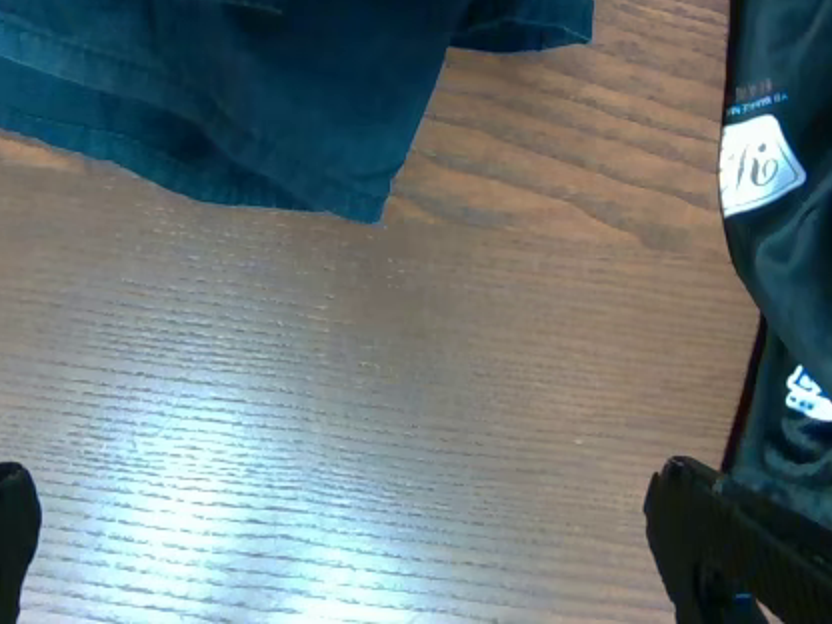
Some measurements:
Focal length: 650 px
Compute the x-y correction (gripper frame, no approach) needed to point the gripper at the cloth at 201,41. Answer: The gripper should go 4.6 cm left and 4.5 cm up.
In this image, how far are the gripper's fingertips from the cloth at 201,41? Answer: Distance is 16.2 cm.
